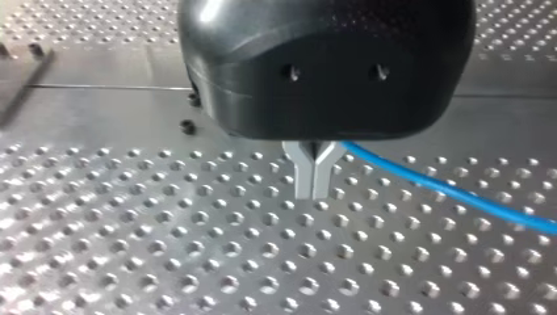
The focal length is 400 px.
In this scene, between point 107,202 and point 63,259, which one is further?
point 107,202

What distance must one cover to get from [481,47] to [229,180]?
0.857ft

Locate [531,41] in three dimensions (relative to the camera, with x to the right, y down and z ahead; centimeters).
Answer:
(22.6, -11.7, 36.3)

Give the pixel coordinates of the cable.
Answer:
[445,192]

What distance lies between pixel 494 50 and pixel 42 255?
37.5 centimetres

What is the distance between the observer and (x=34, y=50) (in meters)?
0.328

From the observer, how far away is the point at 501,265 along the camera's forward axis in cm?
21.0

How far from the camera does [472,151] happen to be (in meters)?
0.267

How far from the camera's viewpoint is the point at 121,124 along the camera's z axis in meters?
0.280

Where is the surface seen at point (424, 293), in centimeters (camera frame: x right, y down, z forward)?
(7.1, 6.2, 19.9)

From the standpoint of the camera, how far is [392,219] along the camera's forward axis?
0.229 m

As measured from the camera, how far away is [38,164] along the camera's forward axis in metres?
0.253

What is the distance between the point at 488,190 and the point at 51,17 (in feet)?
1.324

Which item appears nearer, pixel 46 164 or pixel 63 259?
pixel 63 259

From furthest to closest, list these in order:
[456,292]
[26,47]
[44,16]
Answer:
[44,16] → [26,47] → [456,292]

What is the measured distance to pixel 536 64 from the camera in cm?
33.8

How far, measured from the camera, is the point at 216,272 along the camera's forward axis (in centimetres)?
20.5

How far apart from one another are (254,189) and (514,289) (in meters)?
0.148
